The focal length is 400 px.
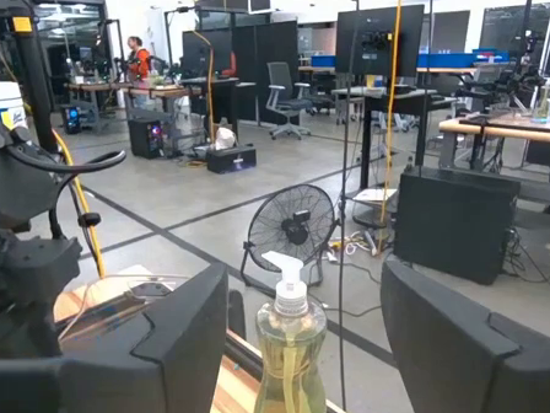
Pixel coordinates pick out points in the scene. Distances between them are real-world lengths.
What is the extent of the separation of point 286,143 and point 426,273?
141.85 inches

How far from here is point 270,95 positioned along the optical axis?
19.529 feet

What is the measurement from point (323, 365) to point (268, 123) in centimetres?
494.6

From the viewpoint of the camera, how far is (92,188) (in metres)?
4.07

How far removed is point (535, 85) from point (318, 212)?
1.61 metres

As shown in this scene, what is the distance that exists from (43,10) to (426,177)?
205.04 inches

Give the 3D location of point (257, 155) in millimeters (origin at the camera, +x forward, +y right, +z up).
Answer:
(5071, -229, 647)

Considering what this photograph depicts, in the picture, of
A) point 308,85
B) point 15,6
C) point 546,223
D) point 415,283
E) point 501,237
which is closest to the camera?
point 415,283

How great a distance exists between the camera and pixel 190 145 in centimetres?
513.9

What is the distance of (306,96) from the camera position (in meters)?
6.29

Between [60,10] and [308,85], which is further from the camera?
[308,85]

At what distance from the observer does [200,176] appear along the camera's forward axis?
4.33m

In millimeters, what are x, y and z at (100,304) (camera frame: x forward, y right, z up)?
(672, -299, -167)

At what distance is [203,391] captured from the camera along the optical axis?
0.08m

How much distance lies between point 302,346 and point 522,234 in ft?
8.94

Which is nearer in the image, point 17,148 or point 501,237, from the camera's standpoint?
point 17,148

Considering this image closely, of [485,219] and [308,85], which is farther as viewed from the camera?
[308,85]

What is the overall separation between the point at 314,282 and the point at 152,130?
11.322ft

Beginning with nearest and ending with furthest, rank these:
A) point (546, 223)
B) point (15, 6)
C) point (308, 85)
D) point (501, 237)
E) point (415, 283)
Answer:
point (415, 283) → point (15, 6) → point (501, 237) → point (546, 223) → point (308, 85)

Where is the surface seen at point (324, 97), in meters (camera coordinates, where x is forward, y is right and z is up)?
(6.274, 0.778, 1.707)

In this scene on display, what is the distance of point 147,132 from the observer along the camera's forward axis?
4.90m

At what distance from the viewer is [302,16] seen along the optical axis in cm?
579.7

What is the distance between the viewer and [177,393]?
6.2 cm
